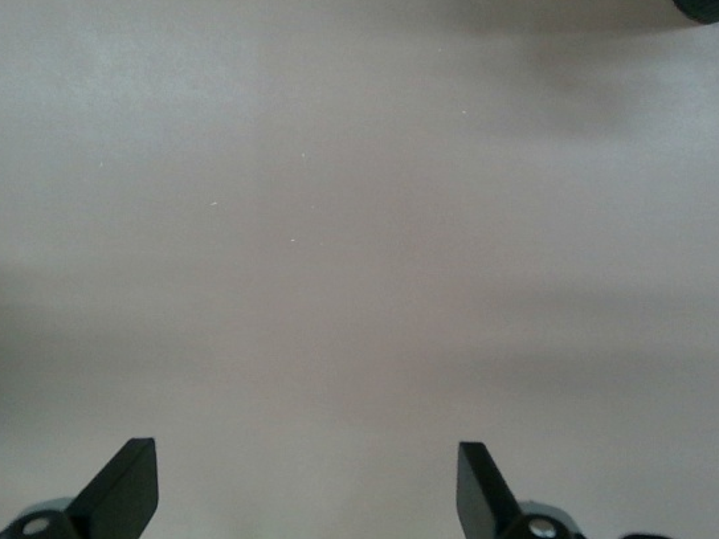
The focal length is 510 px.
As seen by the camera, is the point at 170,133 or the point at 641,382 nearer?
the point at 170,133

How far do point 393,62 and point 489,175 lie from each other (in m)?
0.153

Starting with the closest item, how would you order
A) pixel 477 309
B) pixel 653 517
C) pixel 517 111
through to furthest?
pixel 517 111 → pixel 477 309 → pixel 653 517

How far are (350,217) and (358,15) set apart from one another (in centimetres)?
20.6

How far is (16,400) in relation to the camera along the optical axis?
0.618 metres

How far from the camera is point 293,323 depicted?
23.16 inches

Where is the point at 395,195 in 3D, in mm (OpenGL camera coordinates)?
(38, 80, -554)

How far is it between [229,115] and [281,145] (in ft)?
0.205

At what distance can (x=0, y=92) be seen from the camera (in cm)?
53.9

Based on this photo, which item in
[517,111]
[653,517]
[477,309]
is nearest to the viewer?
[517,111]

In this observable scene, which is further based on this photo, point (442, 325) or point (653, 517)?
point (653, 517)

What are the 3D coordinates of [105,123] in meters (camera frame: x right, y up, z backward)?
(-0.275, 0.158, -0.544)

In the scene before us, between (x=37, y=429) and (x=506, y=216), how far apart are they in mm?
622

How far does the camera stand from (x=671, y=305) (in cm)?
57.2

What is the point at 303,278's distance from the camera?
57.6 cm

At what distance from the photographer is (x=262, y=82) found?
532mm

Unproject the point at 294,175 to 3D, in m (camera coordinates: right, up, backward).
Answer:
(-0.070, 0.102, -0.551)

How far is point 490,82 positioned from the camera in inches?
20.73

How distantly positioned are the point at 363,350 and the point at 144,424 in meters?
0.287

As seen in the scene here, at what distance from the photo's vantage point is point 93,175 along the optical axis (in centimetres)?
55.6

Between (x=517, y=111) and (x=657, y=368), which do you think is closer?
(x=517, y=111)

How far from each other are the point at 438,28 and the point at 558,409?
443 millimetres

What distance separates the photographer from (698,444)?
0.607 meters
